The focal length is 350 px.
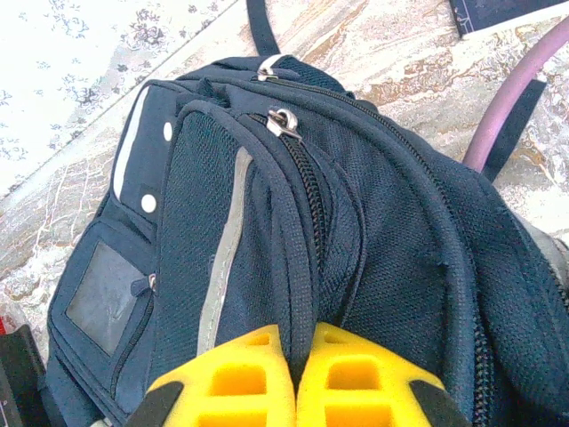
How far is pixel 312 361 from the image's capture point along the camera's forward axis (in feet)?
0.229

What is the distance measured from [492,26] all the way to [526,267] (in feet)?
1.175

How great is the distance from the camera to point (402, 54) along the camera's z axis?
1.208ft

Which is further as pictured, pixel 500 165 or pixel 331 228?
pixel 500 165

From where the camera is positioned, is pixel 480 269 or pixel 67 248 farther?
pixel 67 248

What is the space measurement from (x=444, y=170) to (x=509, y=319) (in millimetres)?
43

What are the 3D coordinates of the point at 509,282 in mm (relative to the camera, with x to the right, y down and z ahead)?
(54, 17, 85)

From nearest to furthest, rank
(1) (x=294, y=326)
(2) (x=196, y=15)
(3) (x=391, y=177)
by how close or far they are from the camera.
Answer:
(1) (x=294, y=326) → (3) (x=391, y=177) → (2) (x=196, y=15)

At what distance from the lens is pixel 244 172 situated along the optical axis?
0.359 feet

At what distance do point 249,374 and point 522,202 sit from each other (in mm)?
324

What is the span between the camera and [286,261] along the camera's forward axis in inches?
3.13

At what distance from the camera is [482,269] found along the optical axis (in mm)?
90

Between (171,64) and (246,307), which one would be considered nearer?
(246,307)

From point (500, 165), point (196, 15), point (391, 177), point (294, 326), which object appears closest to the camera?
point (294, 326)

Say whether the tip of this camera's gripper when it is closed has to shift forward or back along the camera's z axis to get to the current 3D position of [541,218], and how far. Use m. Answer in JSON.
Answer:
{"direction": "forward", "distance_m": 0.208}

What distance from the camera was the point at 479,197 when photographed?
9.5 centimetres

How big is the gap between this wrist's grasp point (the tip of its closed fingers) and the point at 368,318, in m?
0.021

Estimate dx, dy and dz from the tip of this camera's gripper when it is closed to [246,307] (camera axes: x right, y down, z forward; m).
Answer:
(-0.014, -0.007, 0.012)

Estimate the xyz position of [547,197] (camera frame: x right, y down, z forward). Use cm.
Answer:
(22.8, -1.5, 30.4)

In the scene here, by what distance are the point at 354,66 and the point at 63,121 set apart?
1.218 ft

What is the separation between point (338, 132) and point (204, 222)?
0.055 metres

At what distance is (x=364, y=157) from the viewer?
0.107m

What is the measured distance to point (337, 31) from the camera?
0.394 metres

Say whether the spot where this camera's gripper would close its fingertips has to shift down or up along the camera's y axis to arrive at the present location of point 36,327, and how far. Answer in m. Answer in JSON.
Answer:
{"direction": "down", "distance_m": 0.097}

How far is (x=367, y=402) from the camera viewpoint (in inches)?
2.26

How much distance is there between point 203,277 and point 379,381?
73 millimetres

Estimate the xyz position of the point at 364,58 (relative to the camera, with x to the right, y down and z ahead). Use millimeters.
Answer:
(83, -170, 378)
